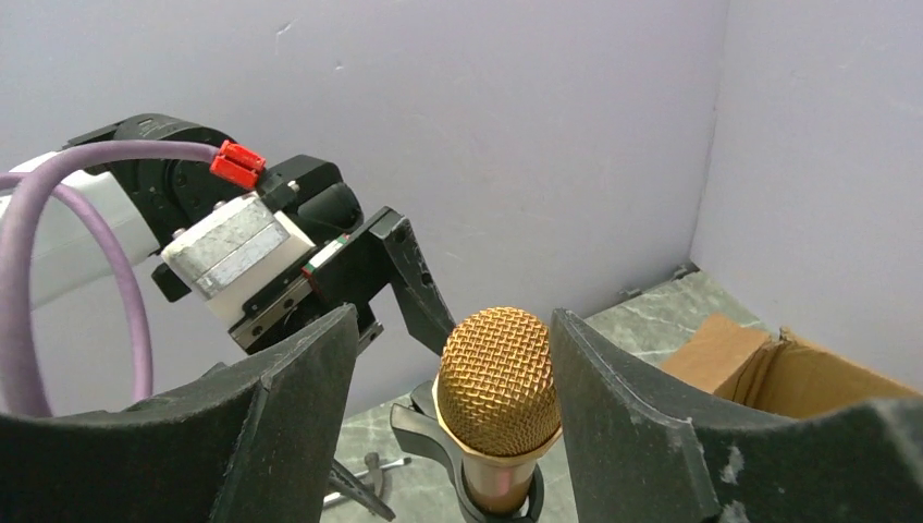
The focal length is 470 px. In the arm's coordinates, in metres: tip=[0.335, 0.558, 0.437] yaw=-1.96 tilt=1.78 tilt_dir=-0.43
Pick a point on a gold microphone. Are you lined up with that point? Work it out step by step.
Gold microphone: pixel (497, 414)
Where the gripper would land if lowered vertically: (461, 350)
Offset right in the image ~ 0.010 m
Offset up in the image ~ -0.019 m
Image right, in the arm's axes = (cos(yaw), sin(yaw)) = (cos(-1.96), sin(-1.96)) = (-0.379, -0.925)
Image up, in the arm's axes = (-sin(yaw), cos(yaw)) = (0.925, -0.379)
Move = offset right * image right + offset up * image up = 0.010 * (-0.379, -0.925) + (-0.019) * (0.925, -0.379) = (-0.021, -0.002) m
New position = tip + move = (0.335, 0.558) + (-0.021, -0.002) = (0.314, 0.556) m
Length of the move = sqrt((-0.021)**2 + (-0.002)**2) = 0.021 m
Lined up (within 0.02 m)? 0.021 >= 0.02, so no
